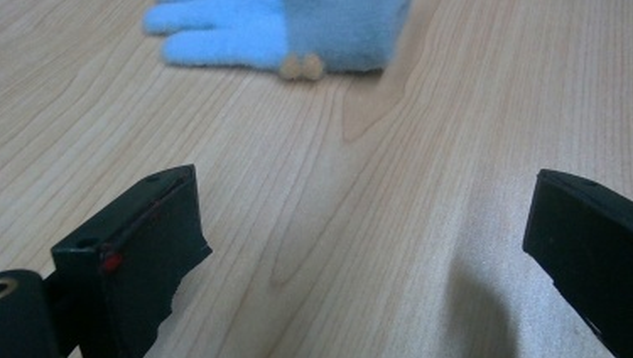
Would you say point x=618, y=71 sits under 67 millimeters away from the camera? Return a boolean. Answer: False
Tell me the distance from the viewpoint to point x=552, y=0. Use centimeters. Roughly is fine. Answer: 18 centimeters
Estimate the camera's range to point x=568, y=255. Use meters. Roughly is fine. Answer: 0.08 meters
